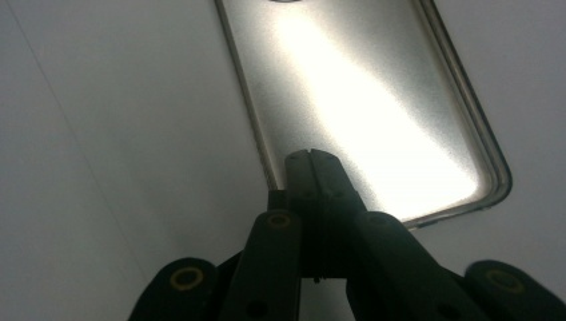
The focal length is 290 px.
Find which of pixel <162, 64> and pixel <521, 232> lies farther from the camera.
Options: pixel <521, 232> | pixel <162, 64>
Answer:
pixel <162, 64>
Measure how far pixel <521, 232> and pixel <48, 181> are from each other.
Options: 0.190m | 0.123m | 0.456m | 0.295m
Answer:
0.190m
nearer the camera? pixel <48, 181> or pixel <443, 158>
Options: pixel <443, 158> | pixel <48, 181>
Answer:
pixel <443, 158>
